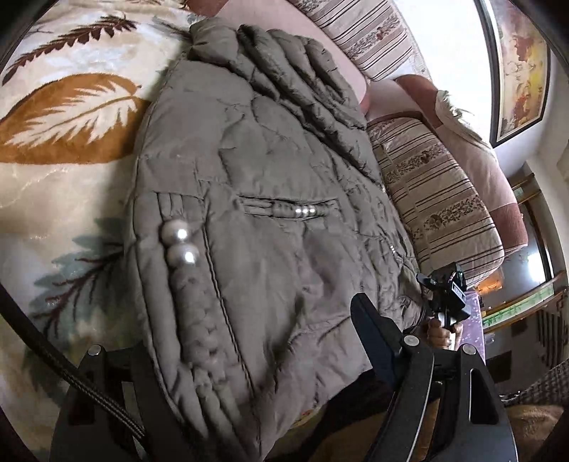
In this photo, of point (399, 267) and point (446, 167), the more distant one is point (446, 167).
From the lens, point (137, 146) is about 92mm away.
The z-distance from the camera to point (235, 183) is 136mm.
